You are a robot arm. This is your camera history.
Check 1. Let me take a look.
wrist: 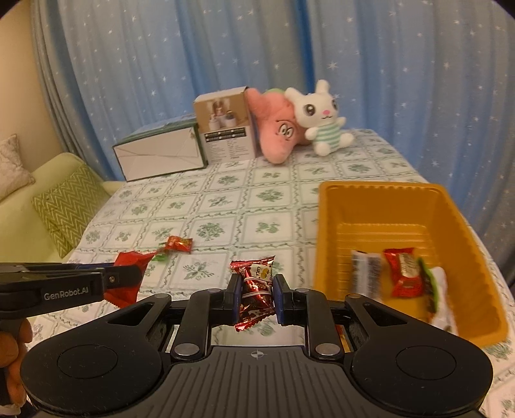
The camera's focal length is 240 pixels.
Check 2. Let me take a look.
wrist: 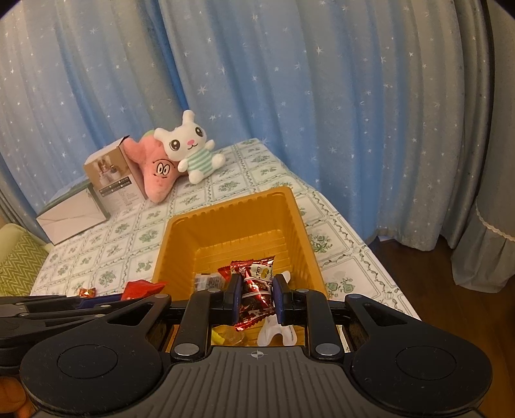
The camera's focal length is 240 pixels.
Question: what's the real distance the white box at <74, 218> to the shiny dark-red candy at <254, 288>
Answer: Around 73.9 centimetres.

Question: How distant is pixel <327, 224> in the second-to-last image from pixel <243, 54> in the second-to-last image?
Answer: Straight line: 73.9 centimetres.

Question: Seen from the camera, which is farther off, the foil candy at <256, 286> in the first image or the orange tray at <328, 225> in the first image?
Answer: The orange tray is the farther one.

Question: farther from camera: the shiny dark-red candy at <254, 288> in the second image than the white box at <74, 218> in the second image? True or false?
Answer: False

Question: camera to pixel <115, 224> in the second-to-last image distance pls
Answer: Roughly 49.8 centimetres.

